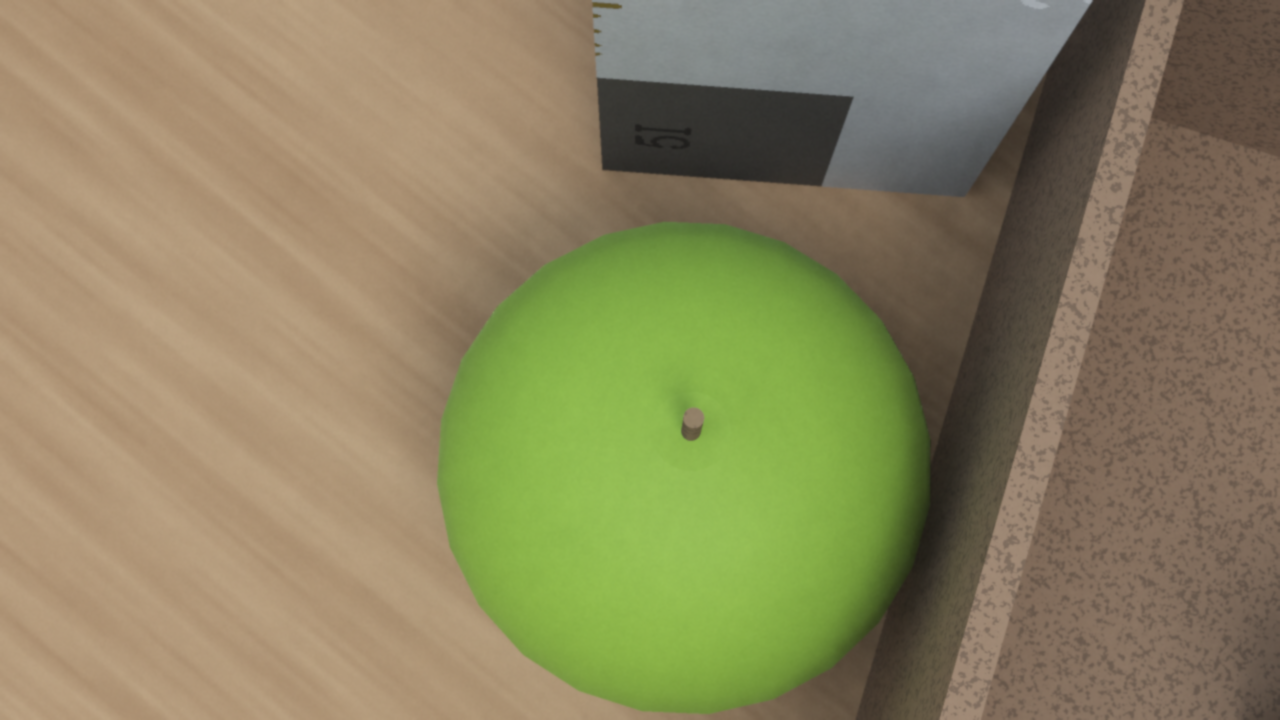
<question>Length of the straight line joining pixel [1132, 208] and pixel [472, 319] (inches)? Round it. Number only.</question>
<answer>4</answer>
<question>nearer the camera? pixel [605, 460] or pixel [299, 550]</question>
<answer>pixel [605, 460]</answer>
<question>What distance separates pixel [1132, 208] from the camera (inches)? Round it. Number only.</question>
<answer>11</answer>
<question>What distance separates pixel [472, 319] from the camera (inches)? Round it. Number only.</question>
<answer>11</answer>
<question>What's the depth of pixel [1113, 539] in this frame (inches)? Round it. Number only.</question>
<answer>11</answer>
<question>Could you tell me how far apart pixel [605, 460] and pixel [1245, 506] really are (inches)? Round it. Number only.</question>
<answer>5</answer>
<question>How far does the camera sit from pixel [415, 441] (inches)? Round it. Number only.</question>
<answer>11</answer>
